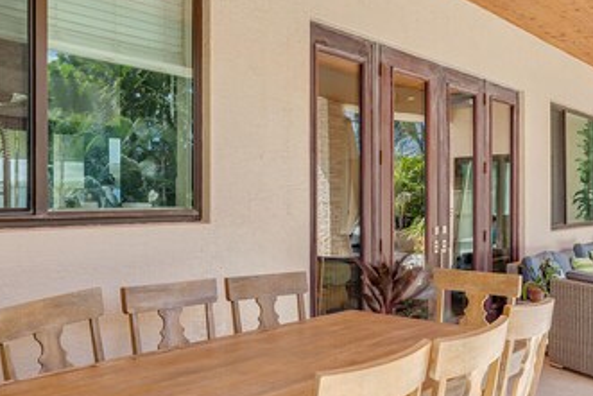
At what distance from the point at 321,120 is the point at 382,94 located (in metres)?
0.71

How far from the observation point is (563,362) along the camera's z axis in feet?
17.0

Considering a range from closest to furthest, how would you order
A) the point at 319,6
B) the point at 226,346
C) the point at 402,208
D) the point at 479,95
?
the point at 226,346 < the point at 319,6 < the point at 402,208 < the point at 479,95

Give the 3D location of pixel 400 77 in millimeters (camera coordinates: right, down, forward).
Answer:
(764, -885, 4739)

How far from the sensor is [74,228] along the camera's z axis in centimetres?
262

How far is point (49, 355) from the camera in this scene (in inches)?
82.6

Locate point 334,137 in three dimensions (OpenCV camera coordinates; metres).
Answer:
(0.24, -0.39, 4.14)

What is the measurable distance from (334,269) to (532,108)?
3567 mm

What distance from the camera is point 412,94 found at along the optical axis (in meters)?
4.91

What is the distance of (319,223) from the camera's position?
13.0 feet

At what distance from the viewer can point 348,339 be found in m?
2.47

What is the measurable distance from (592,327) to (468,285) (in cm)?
235

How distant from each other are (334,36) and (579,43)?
407cm

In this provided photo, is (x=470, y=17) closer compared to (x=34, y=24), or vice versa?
(x=34, y=24)

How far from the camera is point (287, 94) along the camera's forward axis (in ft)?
11.9

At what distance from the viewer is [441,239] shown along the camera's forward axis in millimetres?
5364

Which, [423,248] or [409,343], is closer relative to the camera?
[409,343]

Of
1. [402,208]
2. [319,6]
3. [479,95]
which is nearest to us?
[319,6]

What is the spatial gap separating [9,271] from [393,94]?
3047 mm

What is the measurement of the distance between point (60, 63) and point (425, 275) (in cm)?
304

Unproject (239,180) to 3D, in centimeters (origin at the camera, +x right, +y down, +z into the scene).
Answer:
(-30, -9, 334)

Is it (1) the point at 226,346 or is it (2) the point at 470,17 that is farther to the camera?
(2) the point at 470,17

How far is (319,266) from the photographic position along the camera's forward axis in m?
3.99
